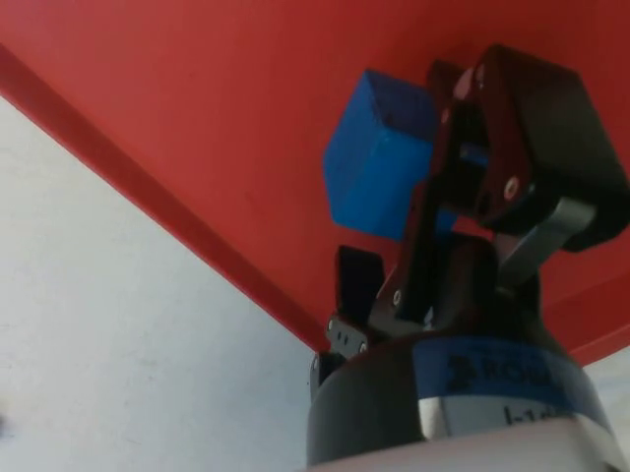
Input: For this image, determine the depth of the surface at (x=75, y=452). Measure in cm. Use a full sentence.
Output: The image puts the surface at (x=75, y=452) at a depth of 45.3 centimeters.
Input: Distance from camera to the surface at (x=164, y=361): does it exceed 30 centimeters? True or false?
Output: true
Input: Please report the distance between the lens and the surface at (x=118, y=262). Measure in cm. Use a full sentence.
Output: The surface at (x=118, y=262) appears at a camera distance of 32.2 centimeters.
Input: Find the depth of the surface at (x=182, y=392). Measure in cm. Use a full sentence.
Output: The surface at (x=182, y=392) appears at a camera distance of 41.1 centimeters.
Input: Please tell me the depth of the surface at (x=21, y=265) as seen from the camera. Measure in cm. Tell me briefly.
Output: The depth at the surface at (x=21, y=265) is 31.9 centimeters.
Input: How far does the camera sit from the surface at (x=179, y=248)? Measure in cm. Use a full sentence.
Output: The z-distance from the camera to the surface at (x=179, y=248) is 31.8 centimeters.
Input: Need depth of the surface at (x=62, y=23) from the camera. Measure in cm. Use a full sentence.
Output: The surface at (x=62, y=23) lies at roughly 23.0 centimeters from the camera.
